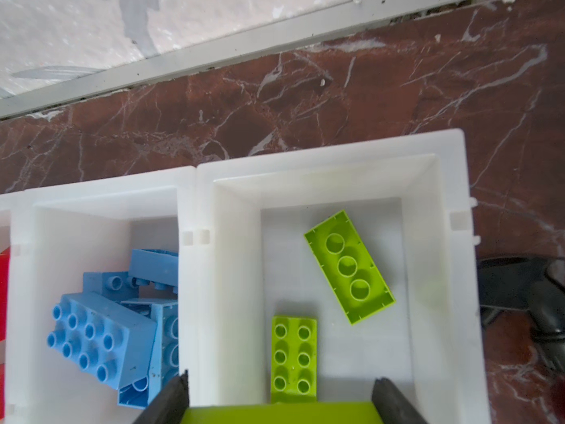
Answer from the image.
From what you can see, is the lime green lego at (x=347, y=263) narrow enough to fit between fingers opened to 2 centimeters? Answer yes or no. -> No.
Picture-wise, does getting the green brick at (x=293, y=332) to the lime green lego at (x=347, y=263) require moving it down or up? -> Up.
